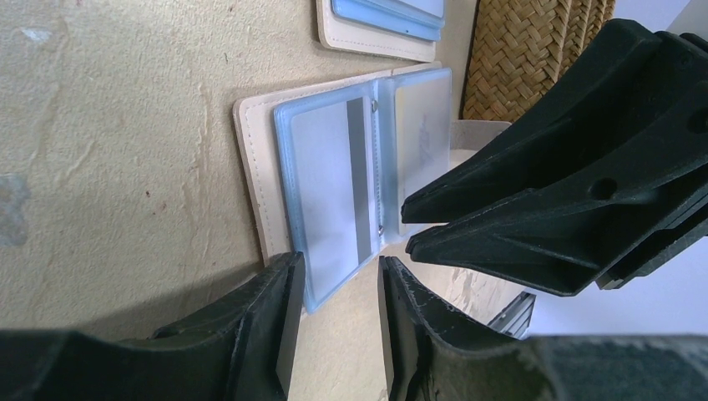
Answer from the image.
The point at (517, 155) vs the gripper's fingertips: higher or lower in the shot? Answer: The point at (517, 155) is higher in the shot.
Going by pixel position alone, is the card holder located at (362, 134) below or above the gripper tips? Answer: The card holder located at (362, 134) appears above the gripper tips in the picture.
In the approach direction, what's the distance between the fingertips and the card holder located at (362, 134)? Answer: Close to 5.8 cm.
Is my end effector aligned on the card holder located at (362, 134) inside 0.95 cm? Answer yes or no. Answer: No.
